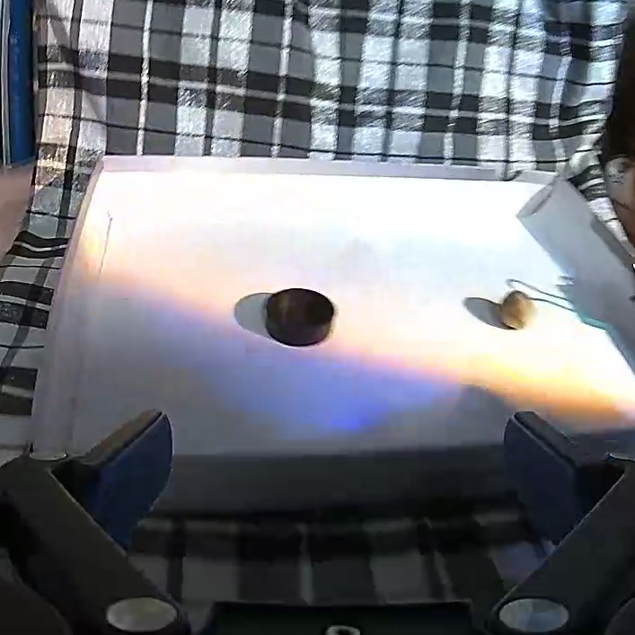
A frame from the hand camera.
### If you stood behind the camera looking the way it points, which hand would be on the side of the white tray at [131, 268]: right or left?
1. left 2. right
1

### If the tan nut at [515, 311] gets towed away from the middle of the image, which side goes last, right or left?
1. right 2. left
2

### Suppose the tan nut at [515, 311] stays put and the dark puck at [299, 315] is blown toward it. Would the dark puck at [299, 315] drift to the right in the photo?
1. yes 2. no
1

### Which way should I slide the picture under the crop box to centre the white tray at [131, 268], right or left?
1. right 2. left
1

